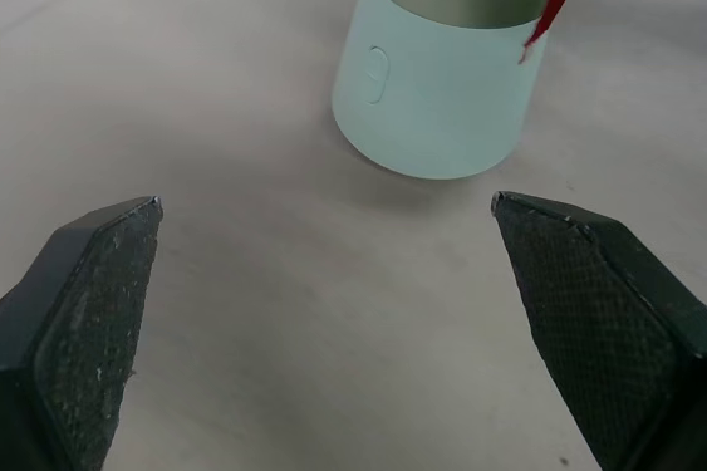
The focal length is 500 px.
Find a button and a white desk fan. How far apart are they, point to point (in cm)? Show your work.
Button: at (376, 79), depth ≈ 18.3 cm
White desk fan: at (432, 92), depth ≈ 17.5 cm
Difference across the image ≈ 2.0 cm
Depth difference = 18.3 − 17.5 = 0.8 cm
Distance = √(difference across the image² + depth difference²) = √(2.0² + 0.8²) = 2.2 cm
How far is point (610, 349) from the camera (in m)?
0.068
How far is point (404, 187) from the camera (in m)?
0.205
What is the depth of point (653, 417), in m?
0.061
